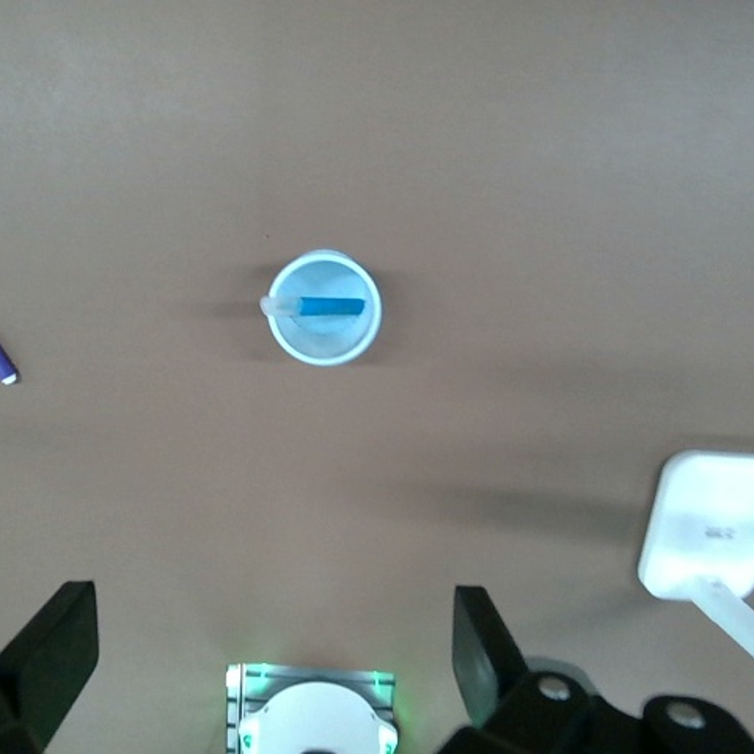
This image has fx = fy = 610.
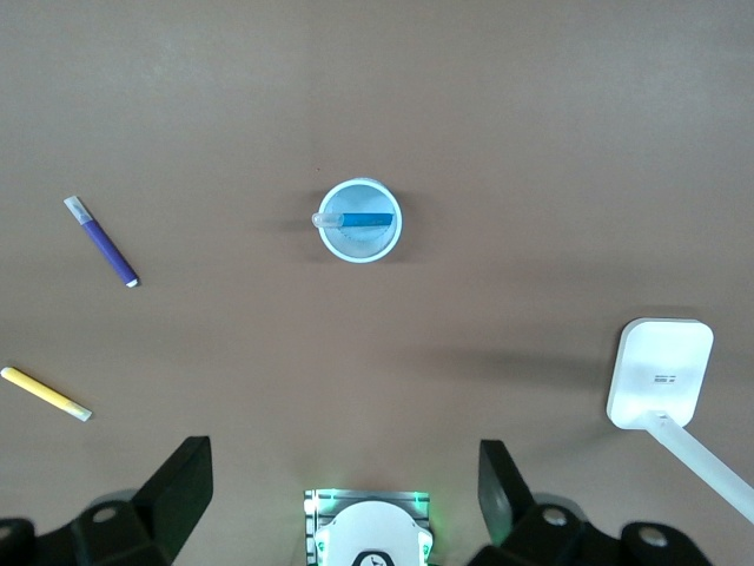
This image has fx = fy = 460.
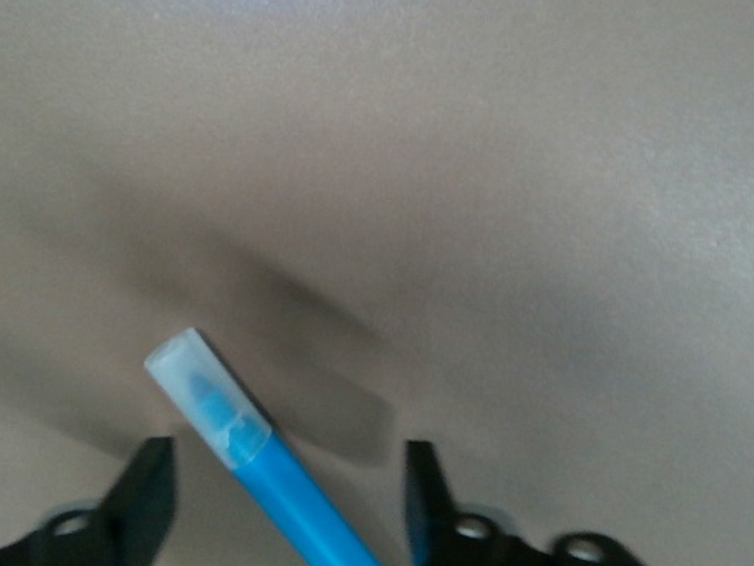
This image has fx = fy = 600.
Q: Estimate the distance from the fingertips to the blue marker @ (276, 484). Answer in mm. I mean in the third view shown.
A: 7 mm
